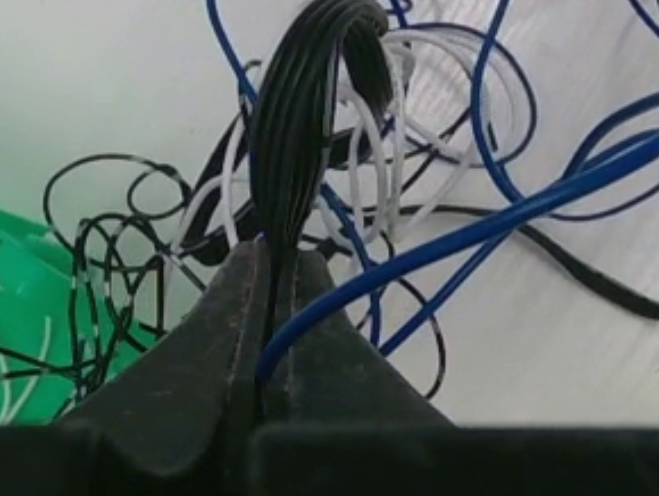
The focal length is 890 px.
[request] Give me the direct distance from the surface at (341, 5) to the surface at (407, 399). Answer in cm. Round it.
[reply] 7
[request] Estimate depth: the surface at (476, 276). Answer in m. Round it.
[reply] 0.29
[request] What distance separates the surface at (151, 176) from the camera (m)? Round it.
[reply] 0.29
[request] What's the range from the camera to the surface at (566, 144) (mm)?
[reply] 288
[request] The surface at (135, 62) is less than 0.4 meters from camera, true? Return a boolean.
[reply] true
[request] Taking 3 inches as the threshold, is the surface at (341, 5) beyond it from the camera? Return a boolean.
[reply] true
